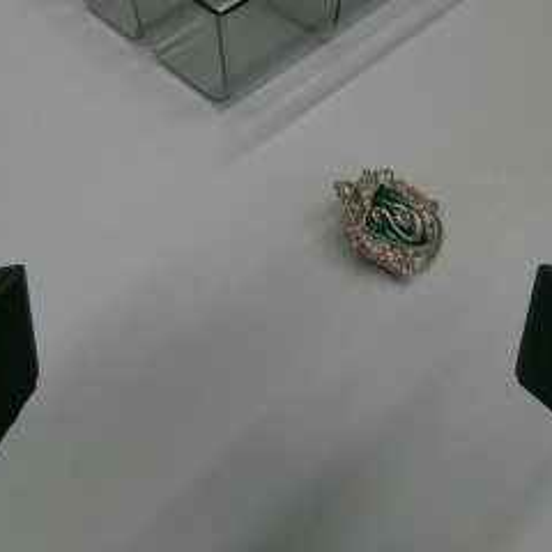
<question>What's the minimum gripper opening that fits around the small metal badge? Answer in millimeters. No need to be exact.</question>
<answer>~40 millimetres</answer>
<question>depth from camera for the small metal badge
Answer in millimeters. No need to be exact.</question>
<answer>~165 millimetres</answer>
